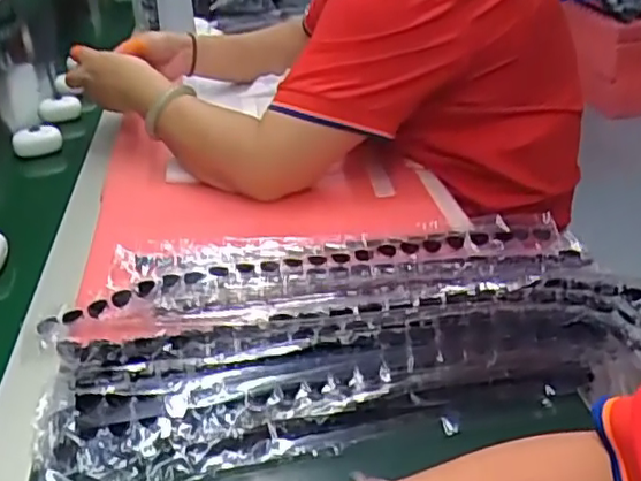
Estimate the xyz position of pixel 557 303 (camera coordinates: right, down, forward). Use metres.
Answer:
(0.157, 0.042, 0.475)

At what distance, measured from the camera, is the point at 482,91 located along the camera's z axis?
707mm

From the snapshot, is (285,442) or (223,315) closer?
(285,442)

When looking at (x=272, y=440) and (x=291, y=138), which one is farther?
(x=291, y=138)

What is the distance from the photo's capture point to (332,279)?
1.815 ft

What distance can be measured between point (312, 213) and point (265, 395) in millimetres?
297

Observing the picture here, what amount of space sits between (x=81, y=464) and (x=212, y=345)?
10.4 cm

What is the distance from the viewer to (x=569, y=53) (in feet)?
2.56

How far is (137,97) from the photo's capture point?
29.67 inches

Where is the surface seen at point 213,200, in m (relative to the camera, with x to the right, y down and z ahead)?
(-0.106, -0.039, 0.701)

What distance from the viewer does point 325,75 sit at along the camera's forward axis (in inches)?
25.70

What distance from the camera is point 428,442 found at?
0.44m

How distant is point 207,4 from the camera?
1.18 meters

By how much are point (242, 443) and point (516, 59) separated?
486 millimetres

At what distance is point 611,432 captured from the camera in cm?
31.8

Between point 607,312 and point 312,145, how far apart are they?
1.066ft

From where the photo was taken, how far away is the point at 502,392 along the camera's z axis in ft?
1.51

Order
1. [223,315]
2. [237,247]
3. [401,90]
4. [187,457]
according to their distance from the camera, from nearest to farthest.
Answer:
[187,457] → [223,315] → [237,247] → [401,90]

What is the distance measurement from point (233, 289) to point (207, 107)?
240mm

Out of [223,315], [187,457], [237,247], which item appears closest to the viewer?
[187,457]

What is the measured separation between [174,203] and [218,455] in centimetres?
34.9

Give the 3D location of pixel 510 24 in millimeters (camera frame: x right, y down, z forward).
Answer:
(188, -213, 705)

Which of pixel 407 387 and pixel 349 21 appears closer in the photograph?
pixel 407 387
